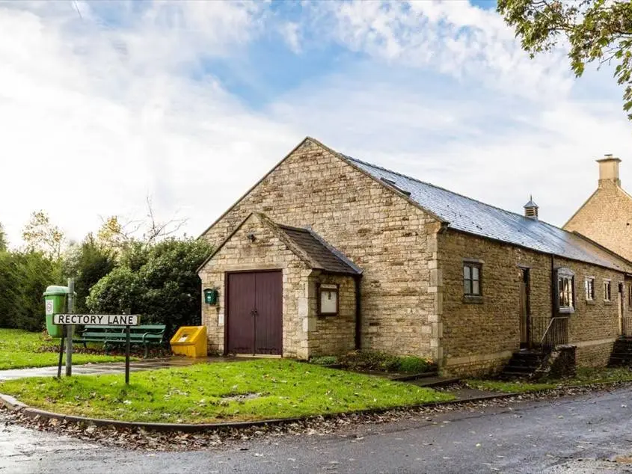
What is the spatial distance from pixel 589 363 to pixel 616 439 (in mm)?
19585

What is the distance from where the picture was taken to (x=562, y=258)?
85.2 ft

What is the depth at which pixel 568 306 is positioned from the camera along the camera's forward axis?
26.0m

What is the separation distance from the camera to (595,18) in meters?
8.75

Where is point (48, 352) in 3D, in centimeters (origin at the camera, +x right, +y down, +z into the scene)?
(-787, 341, 1886)

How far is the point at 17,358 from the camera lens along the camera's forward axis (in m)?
16.2

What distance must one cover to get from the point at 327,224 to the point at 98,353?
8061 millimetres

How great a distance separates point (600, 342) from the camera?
97.2 ft

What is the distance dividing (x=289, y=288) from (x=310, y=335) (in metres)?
1.42

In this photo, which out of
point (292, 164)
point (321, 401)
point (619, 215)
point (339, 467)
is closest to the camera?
point (339, 467)

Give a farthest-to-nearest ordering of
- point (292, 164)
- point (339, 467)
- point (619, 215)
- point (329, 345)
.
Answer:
point (619, 215), point (292, 164), point (329, 345), point (339, 467)

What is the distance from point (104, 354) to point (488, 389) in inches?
444

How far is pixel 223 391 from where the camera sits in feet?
39.2

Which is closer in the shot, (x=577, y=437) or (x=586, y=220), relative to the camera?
(x=577, y=437)

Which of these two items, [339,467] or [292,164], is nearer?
[339,467]

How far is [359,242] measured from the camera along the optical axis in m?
19.5

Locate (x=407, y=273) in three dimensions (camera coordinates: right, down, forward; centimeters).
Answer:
(267, 105, 1841)

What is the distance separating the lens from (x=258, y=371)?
47.4 feet

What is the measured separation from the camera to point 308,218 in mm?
20803

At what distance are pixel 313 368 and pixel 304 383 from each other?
2.16 meters

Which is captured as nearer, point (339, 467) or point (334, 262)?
point (339, 467)

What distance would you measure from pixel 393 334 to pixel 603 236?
26.8 m

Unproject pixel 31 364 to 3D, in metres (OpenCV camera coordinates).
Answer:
(-6.72, 3.01, 15.11)
